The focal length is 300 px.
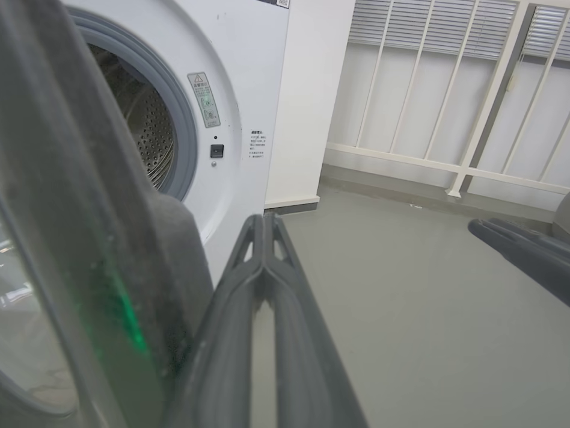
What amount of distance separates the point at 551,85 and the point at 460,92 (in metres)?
0.337

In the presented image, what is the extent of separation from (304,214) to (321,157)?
278mm

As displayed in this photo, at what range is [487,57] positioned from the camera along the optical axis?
1232mm

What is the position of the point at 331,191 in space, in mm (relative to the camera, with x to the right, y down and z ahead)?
(267, -134, 1732)

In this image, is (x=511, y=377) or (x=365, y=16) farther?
(x=365, y=16)

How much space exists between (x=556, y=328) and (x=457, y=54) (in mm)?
1109

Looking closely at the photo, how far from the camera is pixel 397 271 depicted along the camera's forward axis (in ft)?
3.591

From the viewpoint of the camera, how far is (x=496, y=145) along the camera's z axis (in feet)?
4.607

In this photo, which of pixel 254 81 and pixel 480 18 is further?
pixel 480 18

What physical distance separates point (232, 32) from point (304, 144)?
2.981 ft

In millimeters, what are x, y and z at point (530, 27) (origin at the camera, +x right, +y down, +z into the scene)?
(976, -740, 1143)

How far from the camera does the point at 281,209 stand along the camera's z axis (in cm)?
136.1

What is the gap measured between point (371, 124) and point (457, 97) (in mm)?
409

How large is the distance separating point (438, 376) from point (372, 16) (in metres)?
1.450

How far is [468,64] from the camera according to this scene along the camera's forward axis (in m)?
1.287

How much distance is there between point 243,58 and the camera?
42.5 centimetres

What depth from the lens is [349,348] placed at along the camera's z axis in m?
0.771

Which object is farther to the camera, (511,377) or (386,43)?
(386,43)

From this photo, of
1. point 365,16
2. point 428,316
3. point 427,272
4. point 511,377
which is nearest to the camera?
point 511,377

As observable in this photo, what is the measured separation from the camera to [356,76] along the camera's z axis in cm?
152.1

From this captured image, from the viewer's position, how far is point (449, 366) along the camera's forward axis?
762 millimetres

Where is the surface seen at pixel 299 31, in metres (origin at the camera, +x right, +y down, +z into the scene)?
(0.053, -0.662, 1.045)

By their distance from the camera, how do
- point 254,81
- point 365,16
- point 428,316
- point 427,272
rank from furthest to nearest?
point 365,16 > point 427,272 > point 428,316 > point 254,81
